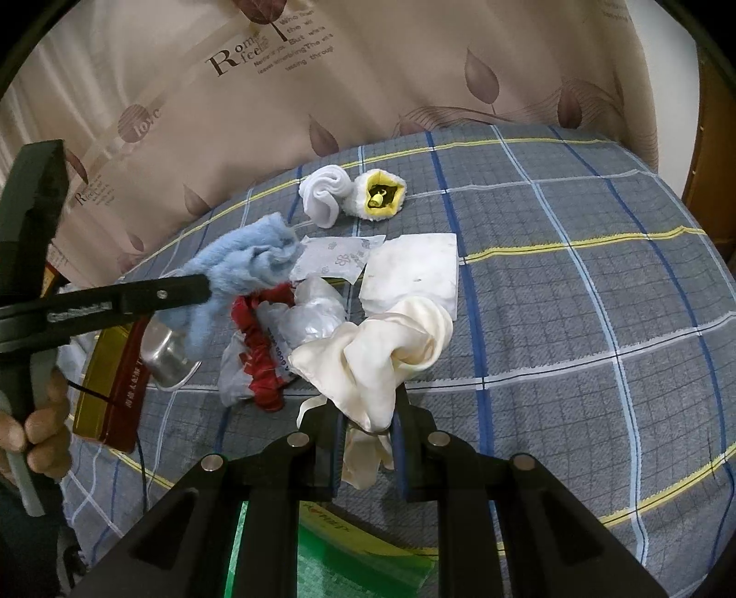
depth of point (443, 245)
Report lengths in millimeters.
211

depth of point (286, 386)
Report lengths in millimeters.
217

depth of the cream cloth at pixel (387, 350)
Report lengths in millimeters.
99

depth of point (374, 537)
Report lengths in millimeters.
124

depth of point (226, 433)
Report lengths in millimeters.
208

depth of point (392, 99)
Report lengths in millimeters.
332

